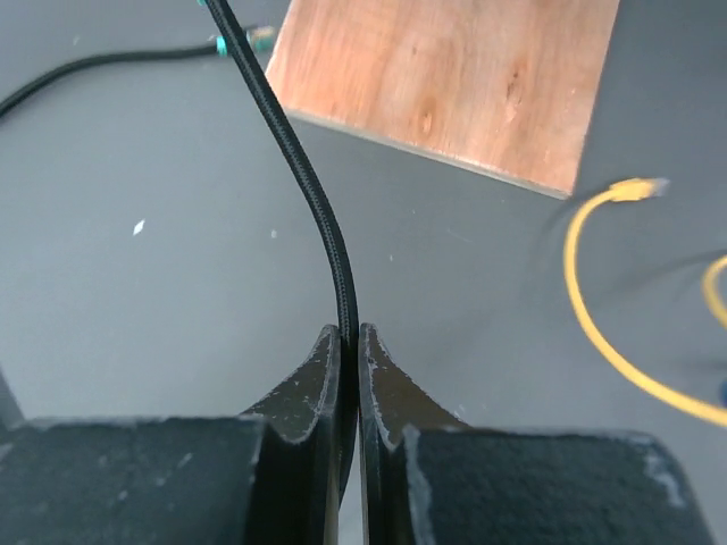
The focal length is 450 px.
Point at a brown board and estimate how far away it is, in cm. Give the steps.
Pixel: (481, 85)
Edges: (283, 25), (594, 100)
Size in the image = sqrt((594 - 283)^2 + (100 - 25)^2) = 320 px
Actual size: about 22.2 cm
Depth = focal length * actual size / size in the image = 450 * 22.2 / 320 = 31.2 cm
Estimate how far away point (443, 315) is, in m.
0.296
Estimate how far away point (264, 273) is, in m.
0.293
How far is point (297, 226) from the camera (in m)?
0.298
